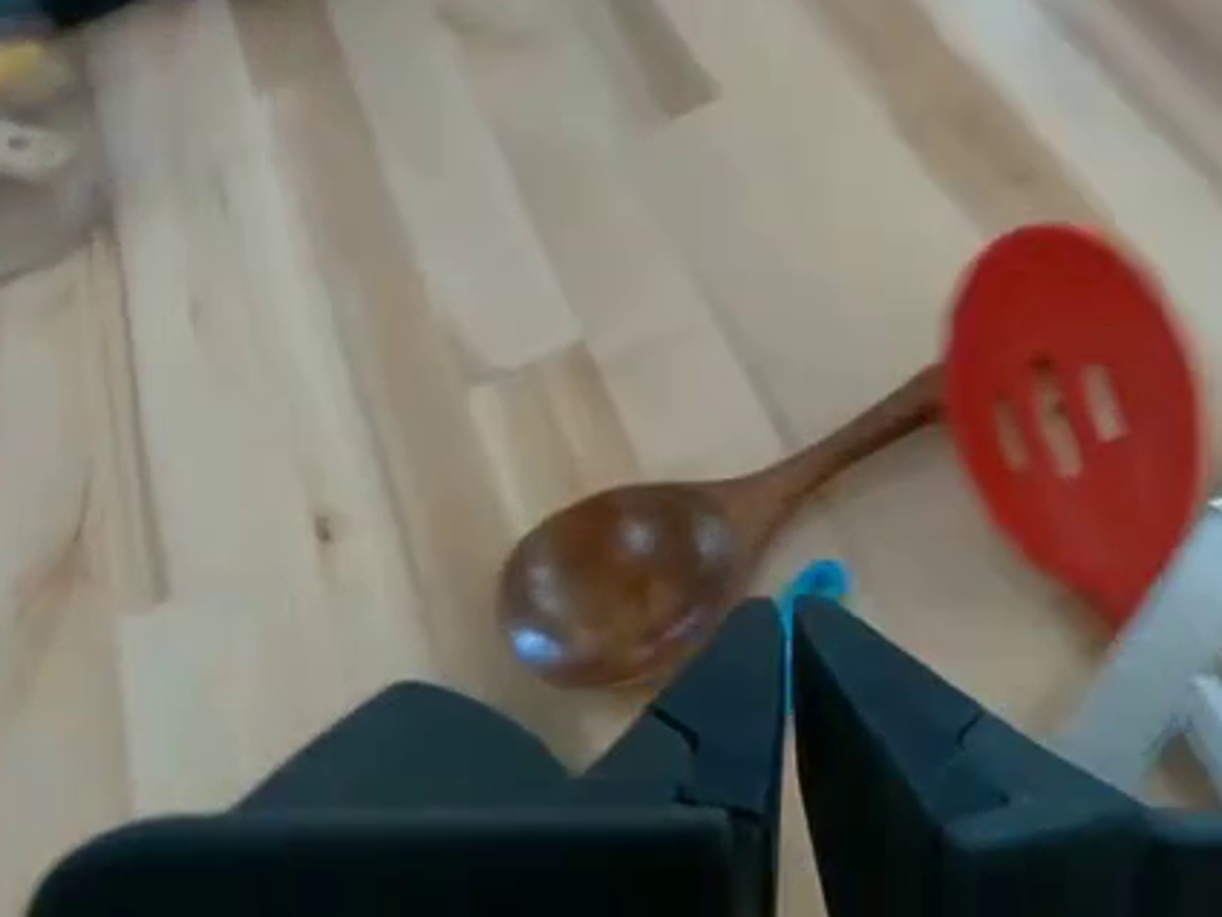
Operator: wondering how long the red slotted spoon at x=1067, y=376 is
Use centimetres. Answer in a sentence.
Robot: Tip to tip, the red slotted spoon at x=1067, y=376 measures about 9.8 cm.
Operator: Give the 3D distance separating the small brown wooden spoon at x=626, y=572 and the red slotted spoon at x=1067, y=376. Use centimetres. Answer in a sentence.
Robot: The real-world distance between the small brown wooden spoon at x=626, y=572 and the red slotted spoon at x=1067, y=376 is approximately 13.4 cm.
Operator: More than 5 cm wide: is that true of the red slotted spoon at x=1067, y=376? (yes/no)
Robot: Yes.
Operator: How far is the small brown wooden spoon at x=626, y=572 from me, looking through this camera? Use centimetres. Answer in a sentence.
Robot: The scene depth at the small brown wooden spoon at x=626, y=572 is 25.2 cm.
